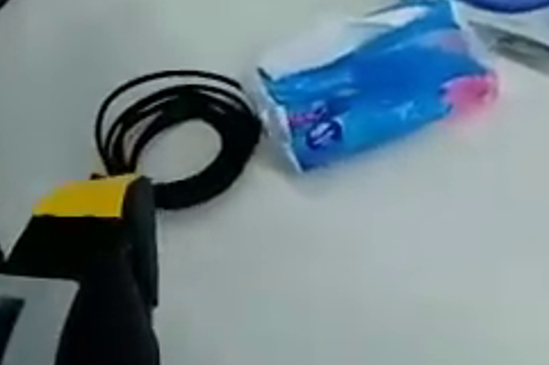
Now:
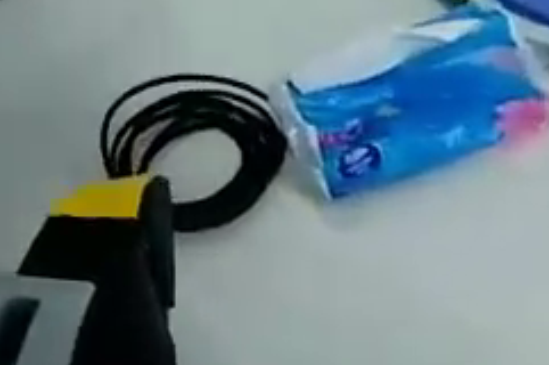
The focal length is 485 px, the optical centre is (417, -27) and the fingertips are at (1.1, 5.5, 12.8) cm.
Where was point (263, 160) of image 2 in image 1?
[240, 144]
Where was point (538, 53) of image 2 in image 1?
[482, 34]
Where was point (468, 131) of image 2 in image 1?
[418, 106]
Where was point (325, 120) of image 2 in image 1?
[293, 102]
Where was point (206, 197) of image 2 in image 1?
[189, 177]
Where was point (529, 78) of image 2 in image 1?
[474, 57]
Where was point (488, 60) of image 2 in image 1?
[435, 42]
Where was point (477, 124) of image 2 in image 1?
[426, 99]
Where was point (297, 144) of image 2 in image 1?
[269, 125]
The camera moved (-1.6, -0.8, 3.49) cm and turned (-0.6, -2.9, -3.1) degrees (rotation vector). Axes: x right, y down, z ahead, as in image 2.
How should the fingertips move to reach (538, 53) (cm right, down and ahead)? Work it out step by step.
Match in image 1: (482, 34)
Lens distortion: too large to triangulate
Depth ≈ 31.1 cm
Right of the camera ≈ 8.0 cm
Down from the camera ≈ 5.3 cm
Offset = (right, down, depth) - fingertips = (8.0, 5.3, 31.1) - (1.1, 5.5, 12.8) = (6.9, -0.2, 18.3) cm
If I closed now, would that point be between the fingertips? no
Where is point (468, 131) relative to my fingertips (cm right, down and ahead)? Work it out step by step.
Match in image 1: (418, 106)
Lens distortion: small
With the camera's turn undone = (418, 106) rotated by (0.6, 2.9, 3.1) degrees = (435, 101)
Shift in x = 435 - 468 = -33 px
Pixels from centre = 435 - 417 = 18 px
Depth = (focal length · move right - pixels from centre · move ahead) / shift = (485 · (-1.6) - 18 · 3.49) / (-33) = (-776 - 62.82) / (-33) = -838.82 / (-33) = 25.4 cm
Right of the camera ≈ 2.8 cm
Down from the camera ≈ 8.6 cm
Offset = (right, down, depth) - fingertips = (2.8, 8.6, 25.4) - (1.1, 5.5, 12.8) = (1.7, 3.1, 12.6) cm
If I closed now, would that point be between the fingertips? no
